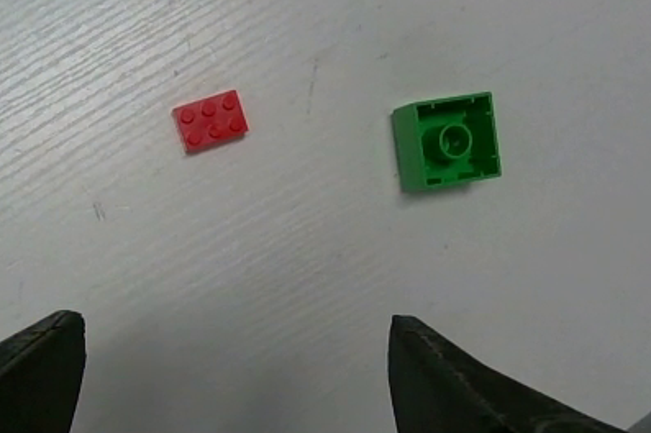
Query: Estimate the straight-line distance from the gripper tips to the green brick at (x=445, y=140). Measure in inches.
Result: The gap is 5.5 in.
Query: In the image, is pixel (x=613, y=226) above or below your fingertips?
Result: In the image, pixel (x=613, y=226) is above the fingertips.
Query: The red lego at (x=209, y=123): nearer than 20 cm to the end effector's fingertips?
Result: yes
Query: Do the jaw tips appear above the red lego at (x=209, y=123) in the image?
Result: No.
